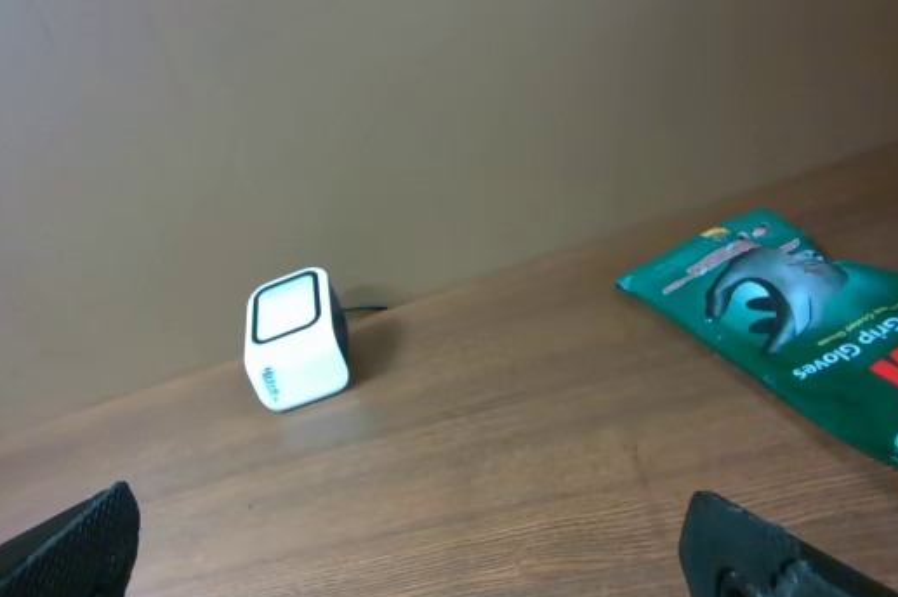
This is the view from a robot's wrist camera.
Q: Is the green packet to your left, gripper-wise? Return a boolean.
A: False
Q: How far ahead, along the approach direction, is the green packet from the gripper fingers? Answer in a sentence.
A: That'd be 9 inches.
